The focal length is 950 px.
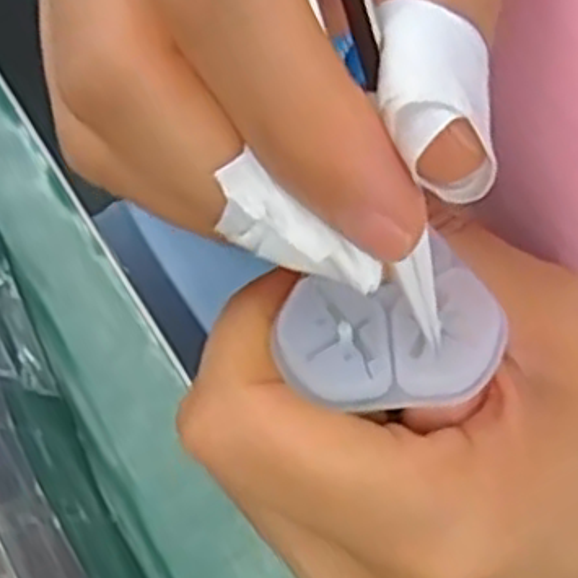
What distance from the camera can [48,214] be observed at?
30.5 cm

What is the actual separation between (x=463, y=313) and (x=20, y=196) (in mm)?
195

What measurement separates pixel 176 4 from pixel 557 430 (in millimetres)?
93

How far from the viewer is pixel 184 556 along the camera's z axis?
0.875 ft

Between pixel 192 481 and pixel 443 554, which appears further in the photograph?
pixel 192 481

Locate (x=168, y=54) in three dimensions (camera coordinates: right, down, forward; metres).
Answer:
(-0.016, -0.031, 0.130)

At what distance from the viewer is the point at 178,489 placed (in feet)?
0.897

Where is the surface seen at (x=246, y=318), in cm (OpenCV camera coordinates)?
(-0.7, 0.5, 16.0)

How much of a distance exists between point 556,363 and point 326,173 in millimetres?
65

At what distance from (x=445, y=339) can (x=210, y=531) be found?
139 mm

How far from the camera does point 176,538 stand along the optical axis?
0.268m

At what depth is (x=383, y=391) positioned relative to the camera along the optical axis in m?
0.150

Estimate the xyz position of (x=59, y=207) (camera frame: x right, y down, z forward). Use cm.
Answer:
(-7.0, -2.5, 30.5)

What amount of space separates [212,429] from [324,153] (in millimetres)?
49

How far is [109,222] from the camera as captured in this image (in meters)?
0.488

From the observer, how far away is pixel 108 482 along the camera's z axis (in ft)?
0.918

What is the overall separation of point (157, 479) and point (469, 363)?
14.8 cm

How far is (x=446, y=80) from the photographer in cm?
12.3

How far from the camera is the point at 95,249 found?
30.0 cm
